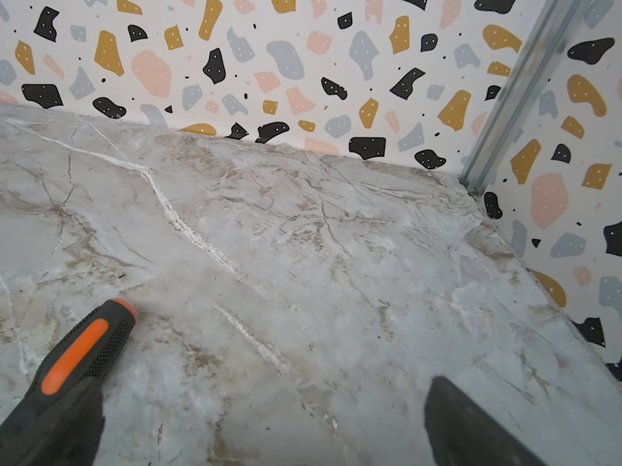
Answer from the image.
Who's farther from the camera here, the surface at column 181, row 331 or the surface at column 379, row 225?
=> the surface at column 379, row 225
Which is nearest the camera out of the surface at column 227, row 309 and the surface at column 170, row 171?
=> the surface at column 227, row 309
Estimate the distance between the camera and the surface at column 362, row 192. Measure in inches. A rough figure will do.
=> 16 in
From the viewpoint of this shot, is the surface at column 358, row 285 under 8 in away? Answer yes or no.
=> no
